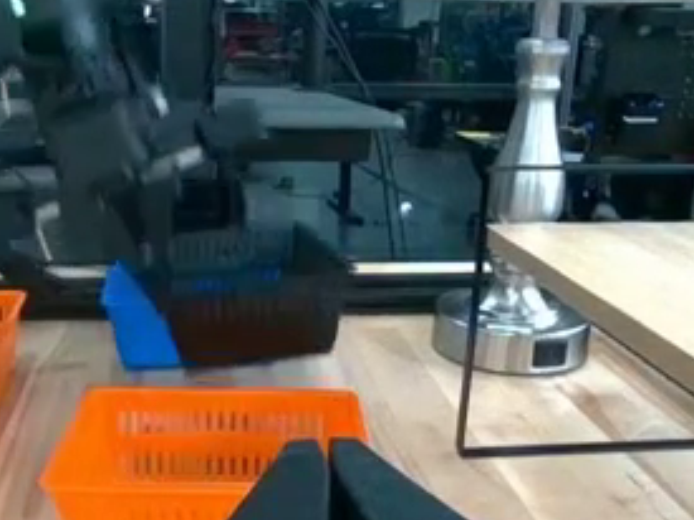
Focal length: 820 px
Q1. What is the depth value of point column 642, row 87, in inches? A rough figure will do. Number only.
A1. 95

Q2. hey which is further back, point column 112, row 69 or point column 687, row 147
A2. point column 687, row 147

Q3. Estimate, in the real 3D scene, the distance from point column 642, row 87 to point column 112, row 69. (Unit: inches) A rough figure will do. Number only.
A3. 87

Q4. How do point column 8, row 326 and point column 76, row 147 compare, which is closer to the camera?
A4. point column 76, row 147

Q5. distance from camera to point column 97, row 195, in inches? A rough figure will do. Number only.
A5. 18

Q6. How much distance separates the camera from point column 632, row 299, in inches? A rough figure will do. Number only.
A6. 14

